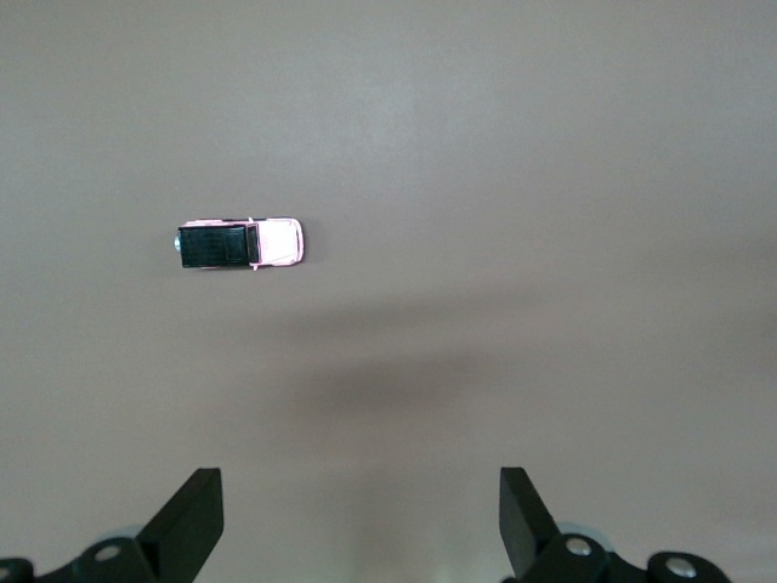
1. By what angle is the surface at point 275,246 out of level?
15 deg
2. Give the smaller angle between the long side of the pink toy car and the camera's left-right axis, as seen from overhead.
0 deg
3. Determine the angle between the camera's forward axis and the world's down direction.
11 deg
